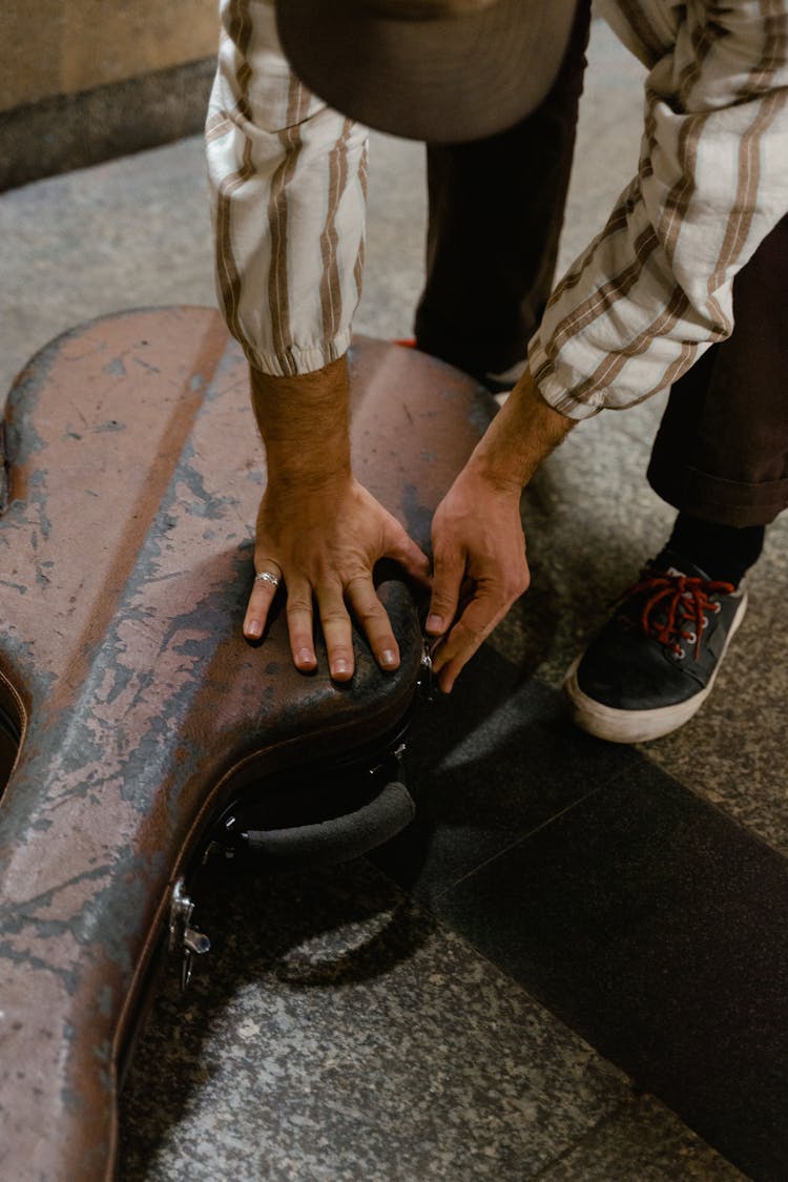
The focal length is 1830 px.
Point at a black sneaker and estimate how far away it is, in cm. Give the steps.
Position in the image: (656, 654)
Edges: (595, 734), (712, 580)
Size in the image = sqrt((712 - 595)^2 + (734 - 580)^2) = 193 px
True size ≈ 18.2 cm
Distance from the camera = focal length * true size / size in the image = 1830 * 18.2 / 193 = 172.6 cm
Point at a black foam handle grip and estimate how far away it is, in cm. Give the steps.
Position in the image: (339, 831)
Edges: (249, 849), (415, 809)
Size in the image = sqrt((415 - 249)^2 + (849 - 809)^2) = 171 px
True size ≈ 13.3 cm
Distance from the camera = focal length * true size / size in the image = 1830 * 13.3 / 171 = 142.3 cm
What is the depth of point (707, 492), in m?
1.626
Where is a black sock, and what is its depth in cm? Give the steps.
Position in the image: (718, 546)
Edges: (670, 536), (759, 556)
Size in the image = sqrt((759 - 670)^2 + (556 - 536)^2) = 91 px
True size ≈ 8.6 cm
Distance from the camera = focal length * true size / size in the image = 1830 * 8.6 / 91 = 172.9 cm
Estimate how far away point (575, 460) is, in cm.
201.6
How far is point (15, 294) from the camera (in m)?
2.241
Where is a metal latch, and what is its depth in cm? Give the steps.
Position in the image: (184, 933)
Edges: (179, 878), (184, 992)
Size in the image = sqrt((184 - 179)^2 + (992 - 878)^2) = 114 px
True size ≈ 8.3 cm
Distance from the camera = focal length * true size / size in the image = 1830 * 8.3 / 114 = 133.2 cm
